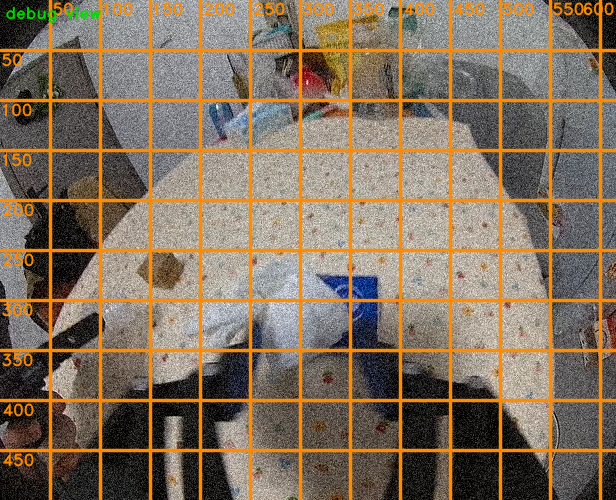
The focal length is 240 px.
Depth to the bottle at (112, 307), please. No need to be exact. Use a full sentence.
The bottle at (112, 307) lies at roughly 0.15 m from the camera.
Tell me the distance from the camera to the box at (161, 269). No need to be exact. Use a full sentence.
In camera coordinates, the box at (161, 269) has a depth of 0.21 m.
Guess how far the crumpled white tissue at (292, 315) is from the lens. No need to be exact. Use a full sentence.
The distance between the camera and the crumpled white tissue at (292, 315) comes out to 0.13 m.
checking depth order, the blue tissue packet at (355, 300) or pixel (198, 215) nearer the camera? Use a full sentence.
Comparing the blue tissue packet at (355, 300) and pixel (198, 215), the smaller distance from the camera belongs to the blue tissue packet at (355, 300).
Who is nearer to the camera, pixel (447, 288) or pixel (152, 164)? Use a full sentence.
Of the two, pixel (447, 288) and pixel (152, 164), the one nearest the camera is pixel (447, 288).
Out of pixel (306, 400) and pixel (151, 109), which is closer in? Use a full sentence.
In this photo, of pixel (306, 400) and pixel (151, 109), the one closer to the camera is pixel (306, 400).
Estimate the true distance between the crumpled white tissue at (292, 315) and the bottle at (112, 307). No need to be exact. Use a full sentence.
The real-world distance between the crumpled white tissue at (292, 315) and the bottle at (112, 307) is approximately 0.16 m.
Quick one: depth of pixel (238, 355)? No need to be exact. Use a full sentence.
In camera coordinates, pixel (238, 355) has a depth of 0.09 m.
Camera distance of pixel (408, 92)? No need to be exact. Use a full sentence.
Seen from the camera, pixel (408, 92) lies at a depth of 0.45 m.
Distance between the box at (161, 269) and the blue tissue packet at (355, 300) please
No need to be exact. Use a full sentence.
The distance of the box at (161, 269) from the blue tissue packet at (355, 300) is about 0.19 m.
